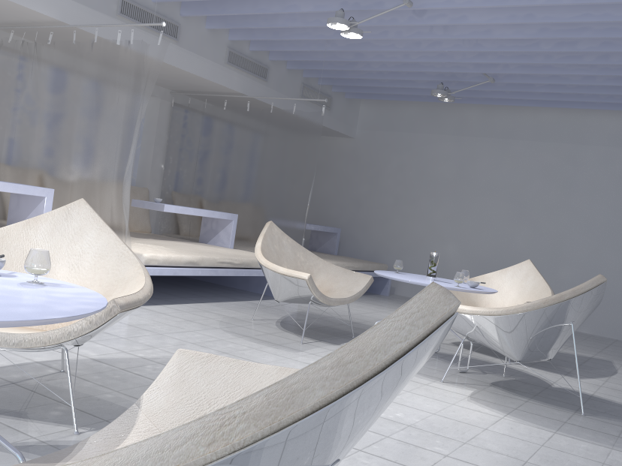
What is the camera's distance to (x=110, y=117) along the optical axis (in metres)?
4.82

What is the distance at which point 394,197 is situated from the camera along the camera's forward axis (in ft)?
29.0

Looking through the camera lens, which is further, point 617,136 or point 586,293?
point 617,136

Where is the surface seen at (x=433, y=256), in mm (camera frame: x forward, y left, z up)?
(4434, -822, -156)

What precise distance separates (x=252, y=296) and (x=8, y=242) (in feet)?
12.3

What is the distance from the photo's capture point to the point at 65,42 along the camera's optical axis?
16.5ft

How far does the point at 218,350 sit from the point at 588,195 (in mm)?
5421

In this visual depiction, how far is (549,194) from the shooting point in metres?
7.80

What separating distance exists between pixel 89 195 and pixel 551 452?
140 inches

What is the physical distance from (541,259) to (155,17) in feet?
16.4

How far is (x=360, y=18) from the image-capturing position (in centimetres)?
553

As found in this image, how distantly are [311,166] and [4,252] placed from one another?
4100mm

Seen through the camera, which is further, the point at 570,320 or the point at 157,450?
the point at 570,320

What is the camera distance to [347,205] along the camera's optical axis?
9190mm

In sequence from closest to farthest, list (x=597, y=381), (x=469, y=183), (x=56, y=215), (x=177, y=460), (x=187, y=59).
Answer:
(x=177, y=460), (x=56, y=215), (x=597, y=381), (x=187, y=59), (x=469, y=183)

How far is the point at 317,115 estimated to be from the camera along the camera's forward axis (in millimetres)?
6503

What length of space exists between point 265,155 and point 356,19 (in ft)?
5.90

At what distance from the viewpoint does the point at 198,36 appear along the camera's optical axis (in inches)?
250

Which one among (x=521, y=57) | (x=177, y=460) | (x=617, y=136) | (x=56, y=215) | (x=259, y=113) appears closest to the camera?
(x=177, y=460)

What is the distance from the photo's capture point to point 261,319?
5.09 meters

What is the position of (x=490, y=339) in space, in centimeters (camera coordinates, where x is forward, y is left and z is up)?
(362, -98, -59)

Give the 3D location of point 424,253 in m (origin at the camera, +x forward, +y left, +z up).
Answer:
(8.56, -1.47, -0.26)

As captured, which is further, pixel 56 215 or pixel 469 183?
pixel 469 183
